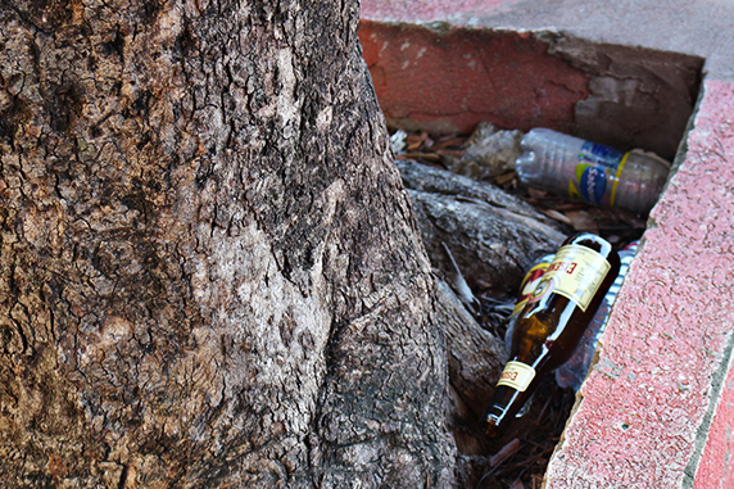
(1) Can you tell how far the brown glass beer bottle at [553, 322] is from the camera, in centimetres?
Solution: 94.7
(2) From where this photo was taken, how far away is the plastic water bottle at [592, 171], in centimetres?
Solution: 113.6
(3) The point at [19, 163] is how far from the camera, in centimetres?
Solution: 63.6
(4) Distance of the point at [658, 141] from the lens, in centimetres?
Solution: 116.8
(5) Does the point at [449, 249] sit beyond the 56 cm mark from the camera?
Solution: yep
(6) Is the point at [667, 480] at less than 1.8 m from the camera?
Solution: yep
